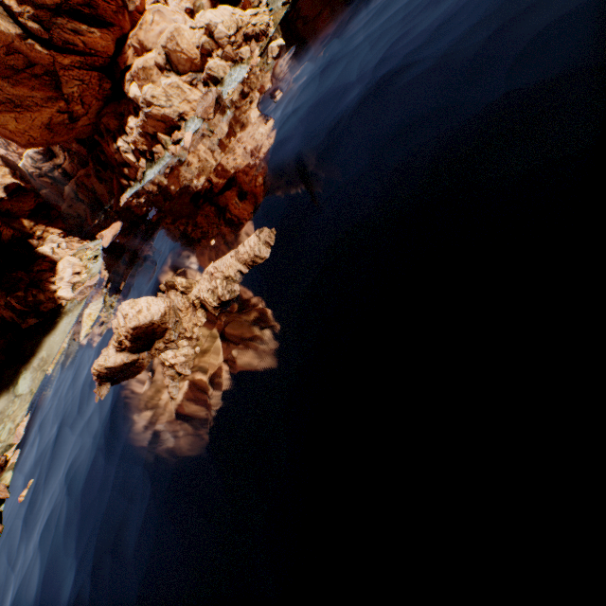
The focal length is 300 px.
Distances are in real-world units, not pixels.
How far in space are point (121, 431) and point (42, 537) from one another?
26.6 feet

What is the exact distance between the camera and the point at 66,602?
13.2 metres

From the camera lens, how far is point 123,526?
1298cm

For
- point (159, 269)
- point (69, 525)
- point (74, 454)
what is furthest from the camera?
point (159, 269)

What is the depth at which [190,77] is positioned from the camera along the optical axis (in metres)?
40.7

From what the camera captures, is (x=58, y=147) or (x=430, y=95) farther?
(x=58, y=147)

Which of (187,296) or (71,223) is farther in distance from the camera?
(71,223)

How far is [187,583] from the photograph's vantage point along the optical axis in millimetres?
9539

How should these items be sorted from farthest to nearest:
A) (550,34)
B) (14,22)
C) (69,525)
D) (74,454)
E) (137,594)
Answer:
(14,22) → (74,454) → (69,525) → (137,594) → (550,34)

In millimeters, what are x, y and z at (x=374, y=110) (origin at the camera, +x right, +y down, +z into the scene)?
(3430, -9246, 14539)

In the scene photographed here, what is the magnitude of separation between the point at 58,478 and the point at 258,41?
47219 mm

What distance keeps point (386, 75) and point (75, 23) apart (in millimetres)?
47732

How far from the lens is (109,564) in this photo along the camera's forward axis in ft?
40.9

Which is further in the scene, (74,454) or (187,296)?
(74,454)

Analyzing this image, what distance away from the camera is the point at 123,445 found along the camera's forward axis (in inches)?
632

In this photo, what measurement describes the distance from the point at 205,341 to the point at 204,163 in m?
22.7

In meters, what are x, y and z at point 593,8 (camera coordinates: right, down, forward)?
(8.76, -8.91, 9.15)

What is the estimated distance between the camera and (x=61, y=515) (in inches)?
674

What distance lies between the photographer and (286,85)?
2459 cm

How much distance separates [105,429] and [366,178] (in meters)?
20.2

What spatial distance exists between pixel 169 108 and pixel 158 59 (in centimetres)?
558

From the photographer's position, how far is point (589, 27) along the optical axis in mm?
8930

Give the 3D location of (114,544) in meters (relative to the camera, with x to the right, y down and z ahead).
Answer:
(-8.01, 10.26, 12.85)
